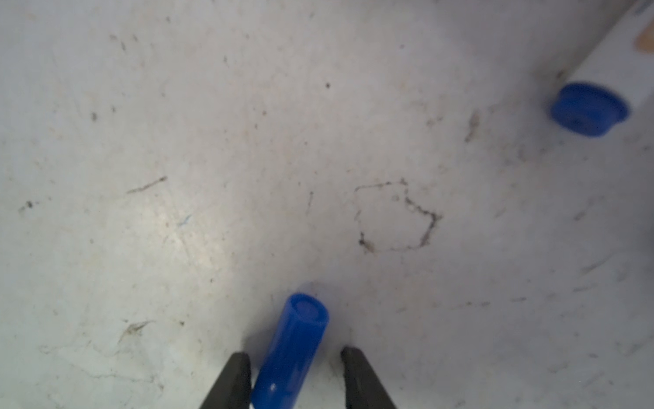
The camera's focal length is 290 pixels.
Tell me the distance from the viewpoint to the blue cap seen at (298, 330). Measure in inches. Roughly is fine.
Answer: 3in
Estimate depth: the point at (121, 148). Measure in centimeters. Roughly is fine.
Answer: 8cm
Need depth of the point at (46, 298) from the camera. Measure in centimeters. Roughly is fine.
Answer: 9cm
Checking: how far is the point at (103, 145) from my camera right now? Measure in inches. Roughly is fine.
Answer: 3in
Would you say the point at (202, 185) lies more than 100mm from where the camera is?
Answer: No
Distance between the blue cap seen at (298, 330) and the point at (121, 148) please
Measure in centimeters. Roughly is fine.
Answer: 7cm
